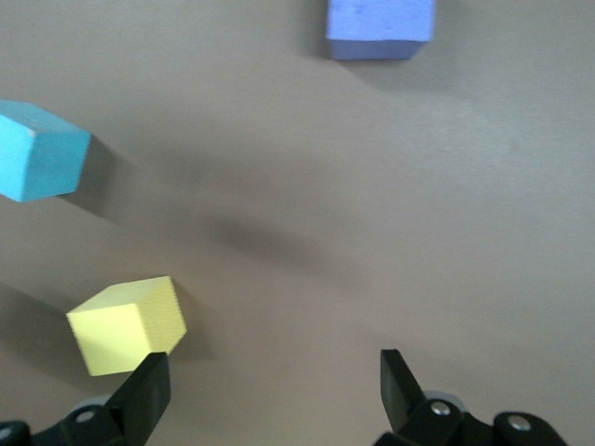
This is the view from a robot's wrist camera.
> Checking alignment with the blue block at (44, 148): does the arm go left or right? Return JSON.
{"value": "left"}
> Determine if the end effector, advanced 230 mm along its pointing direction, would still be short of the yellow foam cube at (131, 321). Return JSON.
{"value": false}
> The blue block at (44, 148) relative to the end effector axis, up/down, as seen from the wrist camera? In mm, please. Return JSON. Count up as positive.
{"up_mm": 105}
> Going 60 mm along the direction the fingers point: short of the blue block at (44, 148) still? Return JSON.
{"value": true}
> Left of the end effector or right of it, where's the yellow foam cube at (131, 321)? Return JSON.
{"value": "left"}
